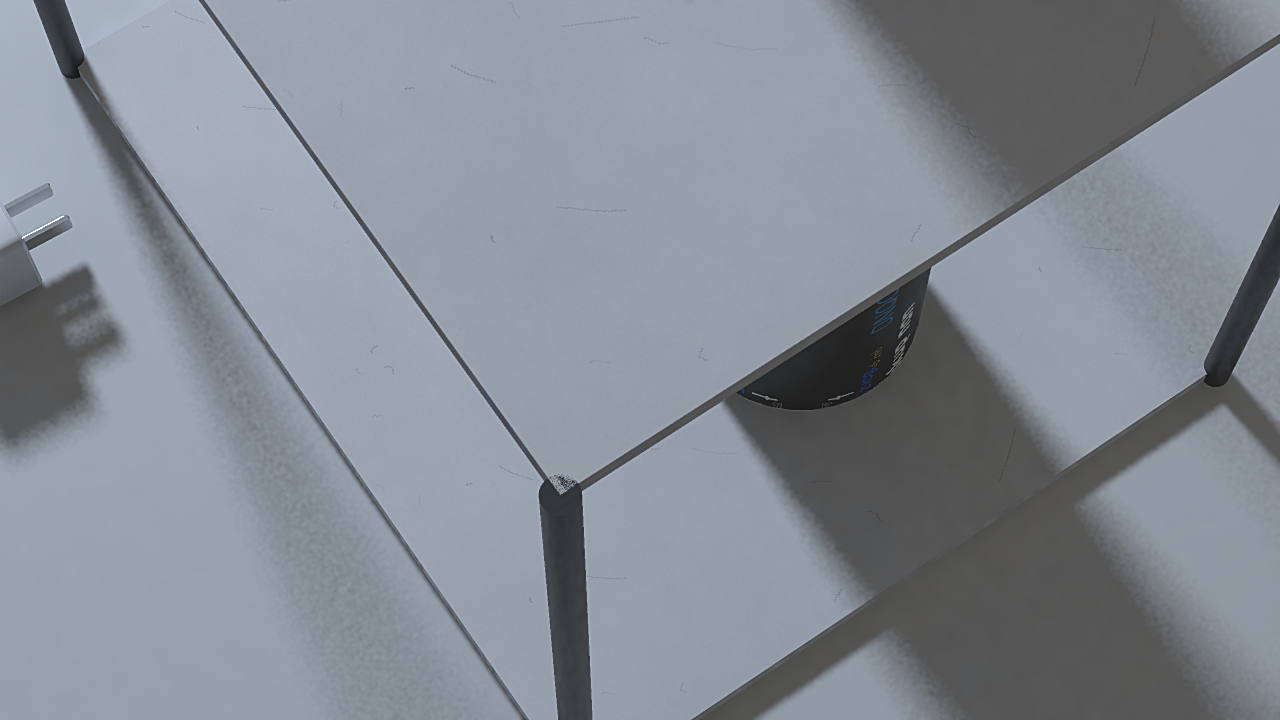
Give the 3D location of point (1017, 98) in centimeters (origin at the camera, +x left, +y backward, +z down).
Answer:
(-8.2, -61.7, -5.7)

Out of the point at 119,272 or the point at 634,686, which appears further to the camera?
the point at 119,272

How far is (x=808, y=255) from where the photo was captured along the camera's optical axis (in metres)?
0.603

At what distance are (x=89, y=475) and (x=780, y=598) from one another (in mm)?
210

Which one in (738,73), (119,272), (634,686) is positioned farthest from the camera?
(119,272)

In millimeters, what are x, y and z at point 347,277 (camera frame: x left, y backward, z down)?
(89, -872, -25)

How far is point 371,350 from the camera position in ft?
2.829

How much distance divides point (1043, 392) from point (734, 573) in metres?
0.110

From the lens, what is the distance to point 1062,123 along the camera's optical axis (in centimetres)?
61.5

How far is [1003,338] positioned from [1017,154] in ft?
0.843

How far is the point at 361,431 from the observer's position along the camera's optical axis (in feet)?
2.795

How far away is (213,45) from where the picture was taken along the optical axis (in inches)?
35.53

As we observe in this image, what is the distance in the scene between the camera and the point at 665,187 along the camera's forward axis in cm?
60.9

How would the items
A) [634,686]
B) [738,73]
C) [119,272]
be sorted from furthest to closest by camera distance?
[119,272], [634,686], [738,73]

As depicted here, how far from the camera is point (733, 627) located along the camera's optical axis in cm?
82.9

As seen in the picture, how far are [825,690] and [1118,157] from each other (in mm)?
198

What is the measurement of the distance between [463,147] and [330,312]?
0.862ft

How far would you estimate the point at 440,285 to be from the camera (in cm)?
60.0

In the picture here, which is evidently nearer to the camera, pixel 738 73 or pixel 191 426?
pixel 738 73

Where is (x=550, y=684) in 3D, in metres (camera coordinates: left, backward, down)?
(0.026, -0.822, 0.094)

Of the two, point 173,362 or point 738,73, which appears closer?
point 738,73

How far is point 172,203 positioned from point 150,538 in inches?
4.23

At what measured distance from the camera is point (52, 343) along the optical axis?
869 mm
